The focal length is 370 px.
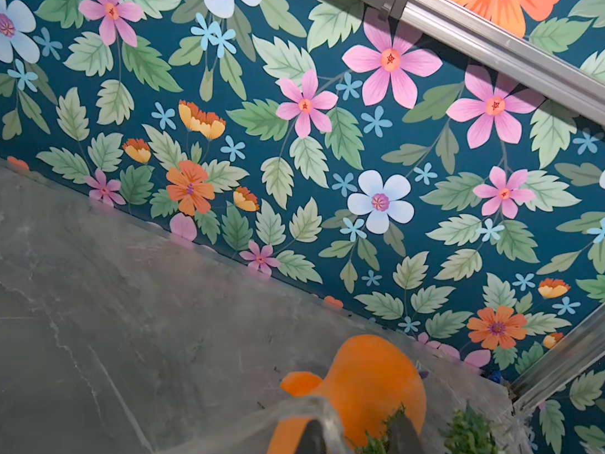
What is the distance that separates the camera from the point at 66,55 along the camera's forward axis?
491mm

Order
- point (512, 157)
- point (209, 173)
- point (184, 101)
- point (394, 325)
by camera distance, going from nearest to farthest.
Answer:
1. point (512, 157)
2. point (184, 101)
3. point (209, 173)
4. point (394, 325)

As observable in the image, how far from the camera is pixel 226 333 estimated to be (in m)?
0.492

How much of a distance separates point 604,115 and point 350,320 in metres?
0.396

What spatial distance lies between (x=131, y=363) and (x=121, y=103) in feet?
0.975

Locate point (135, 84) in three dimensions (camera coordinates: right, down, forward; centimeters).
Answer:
(-20.0, -16.3, 48.3)

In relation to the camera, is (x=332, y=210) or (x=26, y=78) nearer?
(x=332, y=210)

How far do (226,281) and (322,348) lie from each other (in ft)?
0.538

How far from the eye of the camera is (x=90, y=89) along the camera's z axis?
50.6 centimetres

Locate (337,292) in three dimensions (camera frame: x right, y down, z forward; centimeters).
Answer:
(5.7, 9.2, 55.9)

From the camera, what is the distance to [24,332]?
0.433 m

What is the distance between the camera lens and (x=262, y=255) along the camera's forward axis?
565 mm

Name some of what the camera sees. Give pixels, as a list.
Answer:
- orange toy [373, 376]

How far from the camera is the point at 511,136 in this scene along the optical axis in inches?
14.56

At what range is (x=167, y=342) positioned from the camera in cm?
46.5

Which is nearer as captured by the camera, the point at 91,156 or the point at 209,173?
the point at 209,173

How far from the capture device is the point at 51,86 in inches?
20.49

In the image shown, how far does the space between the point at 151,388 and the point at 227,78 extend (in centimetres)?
33.0
